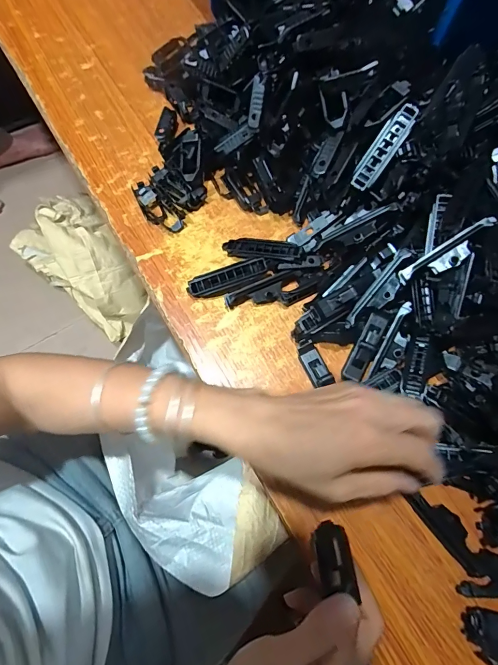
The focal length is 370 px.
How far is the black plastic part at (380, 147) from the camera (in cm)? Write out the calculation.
Edges: (413, 105), (355, 188)
Real size ~ 8.6 cm
Size in the image = sqrt((413 - 355)**2 + (188 - 105)**2) = 101 px
Distance = focal length * real size / size in the image = 370 * 8.6 / 101 = 31.5 cm
